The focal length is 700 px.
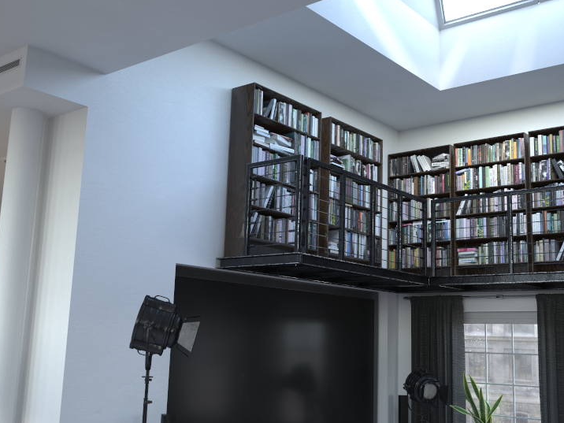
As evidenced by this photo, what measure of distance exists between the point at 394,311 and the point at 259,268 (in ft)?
8.41

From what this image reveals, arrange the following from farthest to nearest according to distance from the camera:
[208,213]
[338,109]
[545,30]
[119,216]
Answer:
[338,109] > [545,30] > [208,213] > [119,216]

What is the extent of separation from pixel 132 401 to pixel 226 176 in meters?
2.16

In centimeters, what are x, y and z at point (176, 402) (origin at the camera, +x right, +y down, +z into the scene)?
(-89, 162, 594)

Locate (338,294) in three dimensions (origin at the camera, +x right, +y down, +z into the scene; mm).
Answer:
(637, 933, 7860)

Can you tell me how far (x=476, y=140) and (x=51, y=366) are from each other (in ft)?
17.1

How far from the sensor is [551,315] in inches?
287

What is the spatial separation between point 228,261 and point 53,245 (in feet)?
5.01

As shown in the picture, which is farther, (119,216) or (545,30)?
(545,30)

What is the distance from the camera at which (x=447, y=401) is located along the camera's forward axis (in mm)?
7244

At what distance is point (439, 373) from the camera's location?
8.04 m

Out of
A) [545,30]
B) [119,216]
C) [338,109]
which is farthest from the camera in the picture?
[338,109]

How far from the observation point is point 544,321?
7332 mm

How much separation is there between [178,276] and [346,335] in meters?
2.59

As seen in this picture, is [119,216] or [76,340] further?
[119,216]

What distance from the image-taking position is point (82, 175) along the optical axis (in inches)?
209

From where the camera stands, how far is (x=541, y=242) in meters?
6.67

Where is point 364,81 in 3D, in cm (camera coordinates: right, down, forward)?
(87, -138, 736)

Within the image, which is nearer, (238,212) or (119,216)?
(119,216)

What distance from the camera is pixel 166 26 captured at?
4.65 meters

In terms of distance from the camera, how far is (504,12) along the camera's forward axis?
717cm

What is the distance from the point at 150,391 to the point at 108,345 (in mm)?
560

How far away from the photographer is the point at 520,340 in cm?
771
